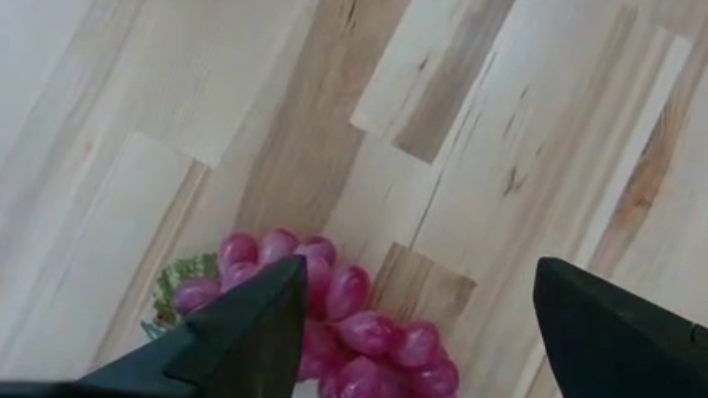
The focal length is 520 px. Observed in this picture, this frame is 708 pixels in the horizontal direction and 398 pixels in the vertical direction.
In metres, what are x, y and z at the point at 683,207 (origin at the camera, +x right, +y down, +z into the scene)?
(0.160, 0.004, 0.243)

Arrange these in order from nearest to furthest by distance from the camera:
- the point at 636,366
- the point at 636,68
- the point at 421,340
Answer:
the point at 636,366 < the point at 421,340 < the point at 636,68

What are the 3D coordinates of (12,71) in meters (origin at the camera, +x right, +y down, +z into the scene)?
(-0.158, -0.059, 0.248)

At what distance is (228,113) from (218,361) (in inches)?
7.74

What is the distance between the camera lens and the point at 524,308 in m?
0.244

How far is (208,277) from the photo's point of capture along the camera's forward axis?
0.240 m

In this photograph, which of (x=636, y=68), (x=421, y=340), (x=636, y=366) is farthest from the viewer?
(x=636, y=68)

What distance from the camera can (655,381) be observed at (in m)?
0.066

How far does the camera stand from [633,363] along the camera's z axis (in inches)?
2.80

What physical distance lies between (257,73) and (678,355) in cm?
21.7

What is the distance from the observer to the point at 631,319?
0.242 ft

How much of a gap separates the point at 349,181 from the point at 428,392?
0.099 meters

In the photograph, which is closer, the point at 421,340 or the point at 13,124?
the point at 421,340

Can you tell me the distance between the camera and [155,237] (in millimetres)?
247

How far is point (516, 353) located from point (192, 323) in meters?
0.204

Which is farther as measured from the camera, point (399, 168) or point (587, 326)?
point (399, 168)

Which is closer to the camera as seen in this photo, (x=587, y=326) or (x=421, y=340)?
(x=587, y=326)

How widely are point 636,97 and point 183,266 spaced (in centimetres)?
23.0

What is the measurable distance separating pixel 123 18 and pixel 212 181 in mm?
87

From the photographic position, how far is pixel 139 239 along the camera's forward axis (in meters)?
0.247

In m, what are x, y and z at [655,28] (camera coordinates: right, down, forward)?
(0.147, -0.083, 0.243)

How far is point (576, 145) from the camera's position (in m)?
0.244

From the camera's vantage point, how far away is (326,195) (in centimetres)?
24.6
